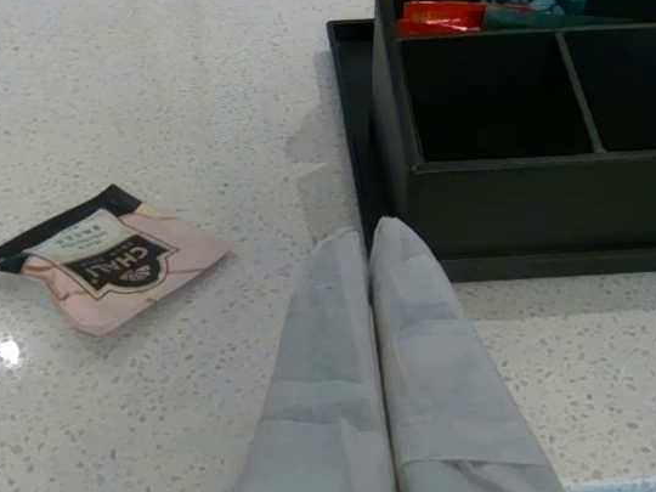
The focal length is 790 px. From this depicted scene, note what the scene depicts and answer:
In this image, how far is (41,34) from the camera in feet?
1.863

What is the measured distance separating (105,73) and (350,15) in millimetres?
182

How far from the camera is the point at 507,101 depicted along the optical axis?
0.405 metres

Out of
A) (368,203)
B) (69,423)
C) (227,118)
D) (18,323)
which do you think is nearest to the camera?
(69,423)

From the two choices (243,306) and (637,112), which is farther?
(637,112)

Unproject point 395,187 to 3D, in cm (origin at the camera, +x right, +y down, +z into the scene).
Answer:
(3.0, -2.7, 37.1)

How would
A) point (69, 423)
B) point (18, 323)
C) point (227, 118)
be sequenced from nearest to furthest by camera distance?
point (69, 423) → point (18, 323) → point (227, 118)

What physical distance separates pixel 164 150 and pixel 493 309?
0.212 metres

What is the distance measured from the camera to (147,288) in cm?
36.3

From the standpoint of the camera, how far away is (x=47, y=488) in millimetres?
295

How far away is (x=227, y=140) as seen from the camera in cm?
46.7

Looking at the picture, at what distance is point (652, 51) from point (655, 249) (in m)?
0.099

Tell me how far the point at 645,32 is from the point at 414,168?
146mm

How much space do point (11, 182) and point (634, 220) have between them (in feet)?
1.059

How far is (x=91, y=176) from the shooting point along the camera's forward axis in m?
0.441

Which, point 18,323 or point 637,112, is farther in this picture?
point 637,112

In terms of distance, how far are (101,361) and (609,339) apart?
0.224 meters

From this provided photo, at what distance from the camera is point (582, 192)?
351 millimetres

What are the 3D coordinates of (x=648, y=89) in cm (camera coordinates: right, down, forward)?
(15.8, -7.8, 41.0)

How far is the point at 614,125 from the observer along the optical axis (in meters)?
0.418

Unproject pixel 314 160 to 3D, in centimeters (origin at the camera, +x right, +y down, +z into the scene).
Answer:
(-1.0, -4.8, 45.2)

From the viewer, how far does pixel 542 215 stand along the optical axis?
35.8 cm

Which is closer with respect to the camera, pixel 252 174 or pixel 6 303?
pixel 6 303
